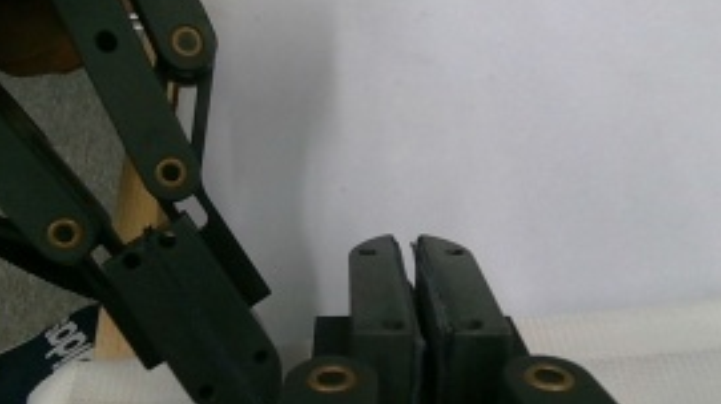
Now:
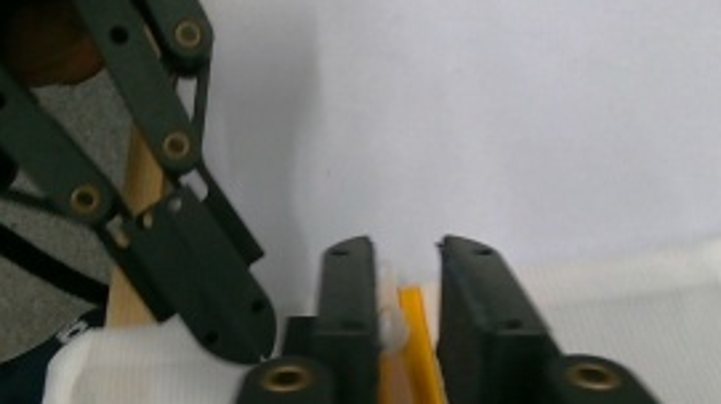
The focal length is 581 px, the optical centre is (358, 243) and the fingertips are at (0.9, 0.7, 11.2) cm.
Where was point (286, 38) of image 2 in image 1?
[300, 32]
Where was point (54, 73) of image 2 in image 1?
[42, 65]
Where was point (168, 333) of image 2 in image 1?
[160, 376]
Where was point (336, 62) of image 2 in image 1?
[355, 62]
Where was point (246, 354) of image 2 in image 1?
out of view
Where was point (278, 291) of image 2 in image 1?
[285, 329]
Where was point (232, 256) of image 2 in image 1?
[233, 296]
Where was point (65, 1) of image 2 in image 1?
out of view
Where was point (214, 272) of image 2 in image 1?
[210, 315]
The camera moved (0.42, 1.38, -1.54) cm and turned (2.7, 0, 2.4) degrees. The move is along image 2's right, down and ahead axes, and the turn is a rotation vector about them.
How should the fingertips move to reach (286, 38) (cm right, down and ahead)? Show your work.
In image 1: (300, 32)
Lens distortion: small
Without the rotation = (300, 32) rotated by (-2.7, 0, -2.4) degrees = (293, 65)
Shift in y = 65 - 38 = 27 px
Pixels from centre = 65 - 243 = -178 px
Depth = (focal length * move down - pixels from centre * move ahead) / shift = (581 * 1.38 - (-178) * (-1.54)) / 27 = (801.78 - 274.12) / 27 = 527.66 / 27 = 19.5 cm
Right of the camera = (x - centre x) * depth / focal length = (286 - 358) * 19.5 / 581 = -2.4 cm
Down from the camera = (y - centre y) * depth / focal length = (38 - 243) * 19.5 / 581 = -6.9 cm
From the fingertips = (right, down, depth) - fingertips = (-2.4, -6.9, 19.5) - (0.9, 0.7, 11.2) = (-3.3, -7.6, 8.3) cm
Between the fingers? no
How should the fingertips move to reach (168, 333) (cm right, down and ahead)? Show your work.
In image 1: (160, 376)
Lens distortion: small
Without the rotation = (160, 376) rotated by (-2.7, 0, -2.4) degrees = (164, 413)
Shift in y = 413 - 333 = 80 px
Pixels from centre = 413 - 243 = 170 px
Depth = (focal length * move down - pixels from centre * move ahead) / shift = (581 * 1.38 - 170 * (-1.54)) / 80 = (801.78 - (-261.8)) / 80 = 1063.58 / 80 = 13.3 cm
Right of the camera = (x - centre x) * depth / focal length = (168 - 358) * 13.3 / 581 = -4.3 cm
Down from the camera = (y - centre y) * depth / focal length = (333 - 243) * 13.3 / 581 = 2.1 cm
From the fingertips = (right, down, depth) - fingertips = (-4.3, 2.1, 13.3) - (0.9, 0.7, 11.2) = (-5.2, 1.4, 2.1) cm
Between the fingers? no
